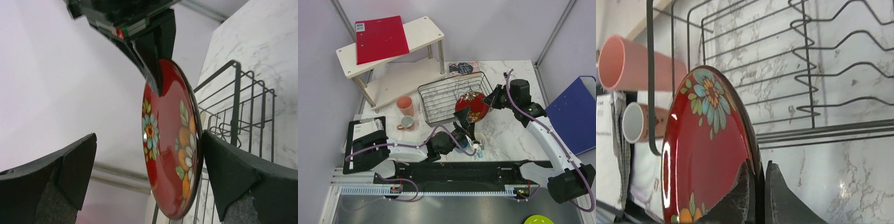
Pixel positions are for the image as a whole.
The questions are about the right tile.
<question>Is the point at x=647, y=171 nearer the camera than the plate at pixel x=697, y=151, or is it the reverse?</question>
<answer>the plate at pixel x=697, y=151</answer>
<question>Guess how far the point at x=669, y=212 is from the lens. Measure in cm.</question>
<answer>24.5 centimetres</answer>
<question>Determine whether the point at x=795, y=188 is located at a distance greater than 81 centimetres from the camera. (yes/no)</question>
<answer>no</answer>
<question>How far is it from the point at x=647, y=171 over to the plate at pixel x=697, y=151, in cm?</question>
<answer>45.0 centimetres</answer>
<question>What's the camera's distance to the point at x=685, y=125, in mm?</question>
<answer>223 millimetres</answer>
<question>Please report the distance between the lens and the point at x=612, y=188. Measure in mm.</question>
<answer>675 millimetres</answer>
